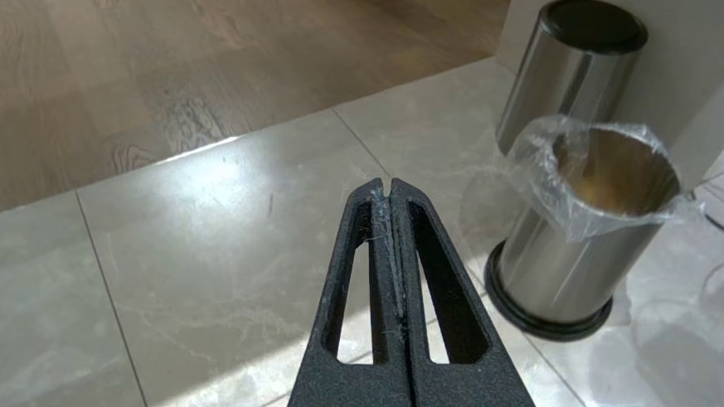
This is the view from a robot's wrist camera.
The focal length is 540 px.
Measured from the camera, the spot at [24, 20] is 152.0 cm away.
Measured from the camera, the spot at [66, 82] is 132.1 cm away.
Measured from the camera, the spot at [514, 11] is 138.1 cm away.
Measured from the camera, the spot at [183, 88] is 132.8 cm away.
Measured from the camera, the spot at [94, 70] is 136.7 cm away.
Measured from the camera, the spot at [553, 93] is 105.5 cm away.
